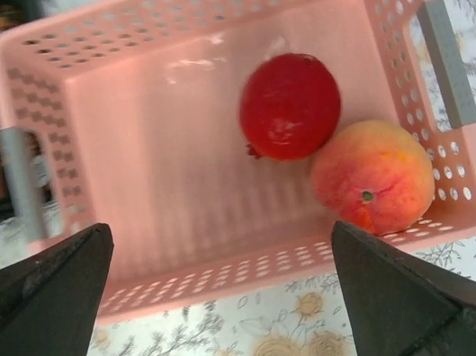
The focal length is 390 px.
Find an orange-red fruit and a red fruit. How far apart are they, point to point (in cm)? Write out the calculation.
Orange-red fruit: pixel (372, 178), depth ≈ 24.5 cm
Red fruit: pixel (291, 97), depth ≈ 25.2 cm
Offset across the image ≈ 7.2 cm
Depth offset = 25.2 - 24.5 = 0.7 cm
Total distance = √(offset across the image² + depth offset²) = √(7.2² + 0.7²) = 7.2 cm
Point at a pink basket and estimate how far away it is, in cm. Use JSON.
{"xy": [117, 75], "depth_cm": 34.1}
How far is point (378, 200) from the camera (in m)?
0.252
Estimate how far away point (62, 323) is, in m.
0.105
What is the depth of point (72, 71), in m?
0.333
